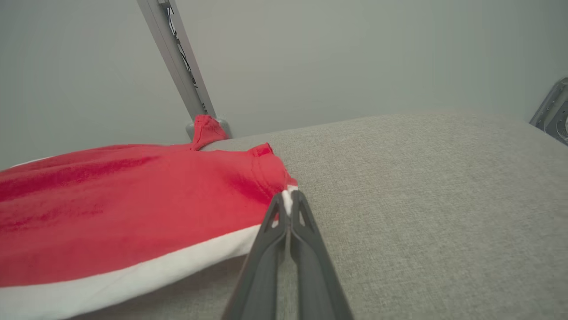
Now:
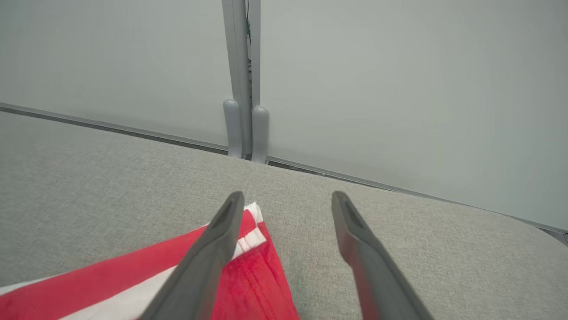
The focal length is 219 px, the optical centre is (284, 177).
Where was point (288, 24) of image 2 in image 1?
[213, 44]
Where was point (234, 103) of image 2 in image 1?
[196, 126]
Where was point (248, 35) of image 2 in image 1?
[186, 63]
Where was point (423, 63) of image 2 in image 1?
[326, 33]
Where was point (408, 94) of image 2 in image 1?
[328, 62]
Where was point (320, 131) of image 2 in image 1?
[276, 123]
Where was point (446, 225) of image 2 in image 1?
[374, 120]
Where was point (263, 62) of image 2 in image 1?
[206, 81]
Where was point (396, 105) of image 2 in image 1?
[323, 75]
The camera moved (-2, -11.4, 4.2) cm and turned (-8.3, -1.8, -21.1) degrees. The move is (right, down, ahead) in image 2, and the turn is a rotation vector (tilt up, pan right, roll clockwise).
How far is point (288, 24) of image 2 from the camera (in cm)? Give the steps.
Match in image 1: (213, 44)
Lens distortion: small
With the camera's turn undone = (213, 44) rotated by (8.3, 1.8, 21.1) degrees = (277, -20)
Shift in y = -20 − 24 = -44 px
Pixels from centre = -20 − 177 = -197 px
Depth = (focal length × move down − pixels from centre × move ahead) ÷ shift = (219 × (-11.4) − (-197) × 4.2) ÷ (-44) = (-2496.6 − (-827.4)) ÷ (-44) = -1669.2 ÷ (-44) = 37.9 cm
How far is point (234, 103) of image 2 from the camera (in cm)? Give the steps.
Match in image 1: (196, 126)
Lens distortion: small
With the camera's turn undone = (196, 126) rotated by (8.3, 1.8, 21.1) degrees = (230, 64)
Shift in y = 64 − 103 = -39 px
Pixels from centre = 64 − 177 = -113 px
Depth = (focal length × move down − pixels from centre × move ahead) ÷ shift = (219 × (-11.4) − (-113) × 4.2) ÷ (-39) = (-2496.6 − (-474.6)) ÷ (-39) = -2022 ÷ (-39) = 51.8 cm
